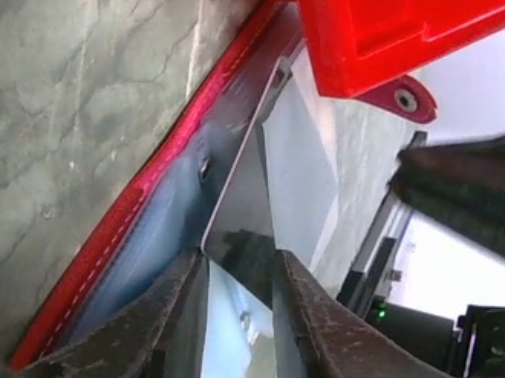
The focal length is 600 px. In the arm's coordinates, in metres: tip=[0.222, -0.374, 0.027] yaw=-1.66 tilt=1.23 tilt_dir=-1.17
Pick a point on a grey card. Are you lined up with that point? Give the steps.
Grey card: at (245, 204)
Spot straight below the gripper: (216, 253)
Gap right in the picture ≈ 0.013 m
Gap up in the picture ≈ 0.008 m
Picture right, in the arm's axes = (cos(yaw), sin(yaw)) = (cos(-1.66), sin(-1.66)) = (-0.089, -0.996)
Picture up, in the arm's axes = (-sin(yaw), cos(yaw)) = (0.996, -0.089)
Move = gap right × picture right + gap up × picture up = 0.013 × (-0.089, -0.996) + 0.008 × (0.996, -0.089) = (0.007, -0.014) m
Target = tip + move = (0.222, -0.374) + (0.007, -0.014) = (0.229, -0.388) m
Length of the move = √(0.007² + (-0.014)²) = 0.016 m
Lined up (within 0.02 m)? 0.016 < 0.02, so yes
